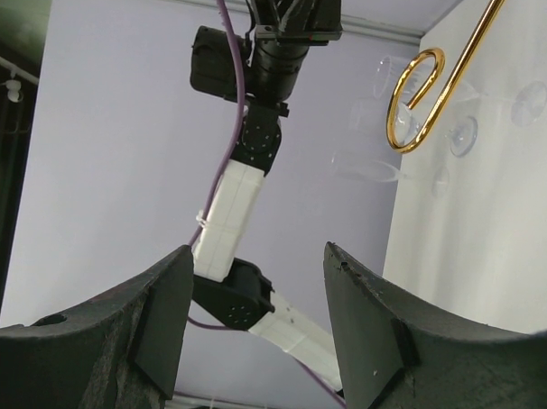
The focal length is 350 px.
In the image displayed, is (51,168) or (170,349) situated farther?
(51,168)

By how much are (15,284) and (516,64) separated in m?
1.147

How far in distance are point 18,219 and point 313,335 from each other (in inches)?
31.57

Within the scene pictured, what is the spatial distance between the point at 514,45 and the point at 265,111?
0.406m

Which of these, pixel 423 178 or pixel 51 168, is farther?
pixel 51 168

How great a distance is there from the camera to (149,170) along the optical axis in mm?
889

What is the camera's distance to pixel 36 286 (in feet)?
2.893

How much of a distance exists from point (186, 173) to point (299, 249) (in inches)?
13.72

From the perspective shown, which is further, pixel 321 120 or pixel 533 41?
pixel 321 120

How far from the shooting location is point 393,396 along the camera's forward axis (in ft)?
0.238

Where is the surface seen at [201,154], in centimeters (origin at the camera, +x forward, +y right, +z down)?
(89.4, -18.2, -12.7)

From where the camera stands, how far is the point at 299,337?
0.529m

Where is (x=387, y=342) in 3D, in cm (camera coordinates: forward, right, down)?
(7.5, 2.4, 2.9)

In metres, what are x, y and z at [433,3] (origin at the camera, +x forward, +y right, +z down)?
(0.762, 0.347, -0.437)

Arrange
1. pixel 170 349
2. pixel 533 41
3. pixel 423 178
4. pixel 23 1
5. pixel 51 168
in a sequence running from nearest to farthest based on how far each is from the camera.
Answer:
pixel 170 349
pixel 533 41
pixel 423 178
pixel 51 168
pixel 23 1

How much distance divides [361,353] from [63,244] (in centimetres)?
96.7

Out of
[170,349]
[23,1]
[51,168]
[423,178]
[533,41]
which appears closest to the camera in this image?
[170,349]

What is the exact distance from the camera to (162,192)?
2.925 ft

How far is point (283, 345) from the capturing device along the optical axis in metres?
0.535

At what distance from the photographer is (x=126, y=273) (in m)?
0.892

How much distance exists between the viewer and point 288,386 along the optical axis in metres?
0.919

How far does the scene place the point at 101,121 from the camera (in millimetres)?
880

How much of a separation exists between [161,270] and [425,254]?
2.182 ft
